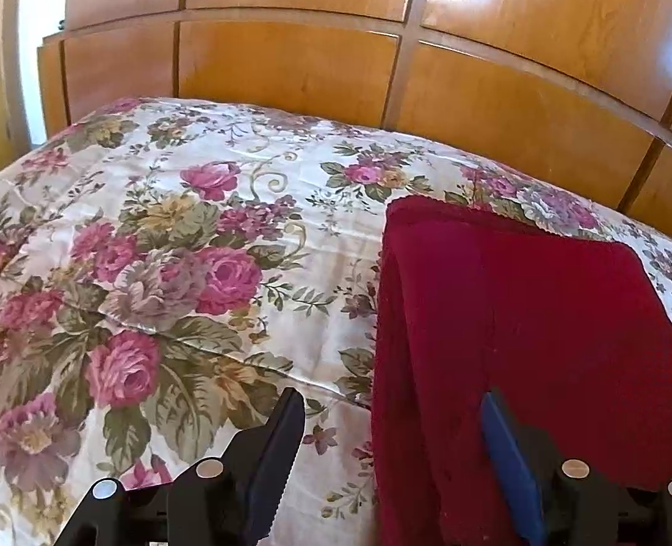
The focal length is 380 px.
Estimate how far from the lens point [183, 485] is. I need it in mm. Reply in plain English.

Along the camera's viewing axis, point [183, 485] is 66 mm out.

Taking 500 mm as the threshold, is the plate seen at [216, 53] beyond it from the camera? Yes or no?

The camera can't see the plate from here.

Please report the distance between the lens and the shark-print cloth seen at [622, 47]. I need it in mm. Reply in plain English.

This image doesn't seem to have a shark-print cloth in it.

What distance is there between the floral bedspread seen at [137, 274] and point [414, 69] (mm)? Reply in plain English.

The estimated distance from point [414, 69] to the floral bedspread seen at [137, 274] is 432 mm.

Tell me which of point [365, 110] and point [519, 461] is more distant from the lens. Reply in plain English.

Of the two, point [365, 110] and point [519, 461], the farther is point [365, 110].

